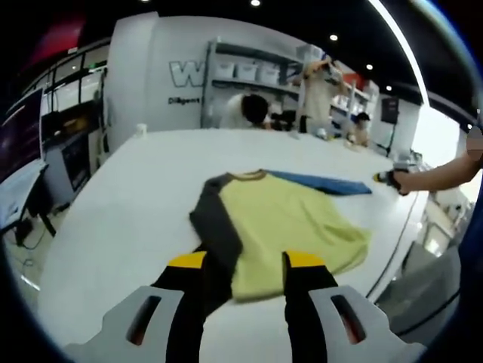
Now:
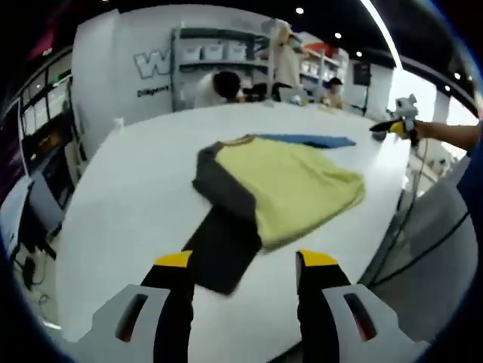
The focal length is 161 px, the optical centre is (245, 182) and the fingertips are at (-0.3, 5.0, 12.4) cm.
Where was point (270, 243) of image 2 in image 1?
[241, 296]
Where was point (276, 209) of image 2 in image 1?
[262, 261]
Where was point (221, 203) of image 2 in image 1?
[209, 244]
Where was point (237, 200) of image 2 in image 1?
[224, 245]
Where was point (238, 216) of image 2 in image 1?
[220, 262]
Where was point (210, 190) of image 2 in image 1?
[203, 227]
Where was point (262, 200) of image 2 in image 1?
[249, 249]
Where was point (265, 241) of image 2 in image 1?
[237, 294]
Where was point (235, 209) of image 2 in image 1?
[219, 254]
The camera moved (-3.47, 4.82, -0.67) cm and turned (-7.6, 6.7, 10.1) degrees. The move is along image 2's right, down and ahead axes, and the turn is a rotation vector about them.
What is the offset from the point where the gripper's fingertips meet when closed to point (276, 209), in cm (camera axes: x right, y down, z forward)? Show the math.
Same point in image 1: (262, 261)
Lens distortion: too large to triangulate
Estimated depth ≈ 25.6 cm
Right of the camera ≈ 5.1 cm
Down from the camera ≈ 4.3 cm
Offset = (right, down, depth) - fingertips = (5.1, 4.3, 25.6) - (-0.3, 5.0, 12.4) = (5.4, -0.7, 13.2) cm
Between the fingers? no
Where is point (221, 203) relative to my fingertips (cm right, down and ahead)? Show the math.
Same point in image 1: (209, 244)
Lens distortion: too large to triangulate
Estimated depth ≈ 26.3 cm
Right of the camera = (x - centre x) × depth / focal length = (221 - 245) × 26.3 / 161 = -3.9 cm
Down from the camera = (y - centre y) × depth / focal length = (203 - 182) × 26.3 / 161 = 3.4 cm
Offset = (right, down, depth) - fingertips = (-3.9, 3.4, 26.3) - (-0.3, 5.0, 12.4) = (-3.6, -1.6, 13.9) cm
Between the fingers? no
